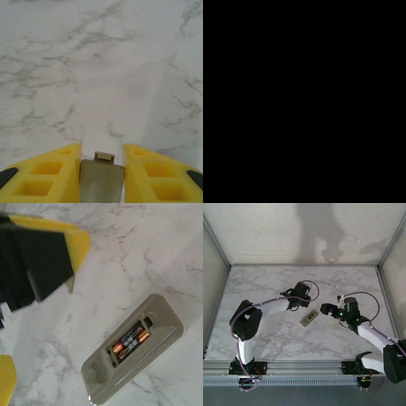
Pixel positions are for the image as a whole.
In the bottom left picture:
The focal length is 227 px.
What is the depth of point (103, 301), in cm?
28.5
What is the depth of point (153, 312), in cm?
20.4
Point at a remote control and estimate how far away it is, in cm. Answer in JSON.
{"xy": [161, 318], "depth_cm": 19.8}
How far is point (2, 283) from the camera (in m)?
0.157
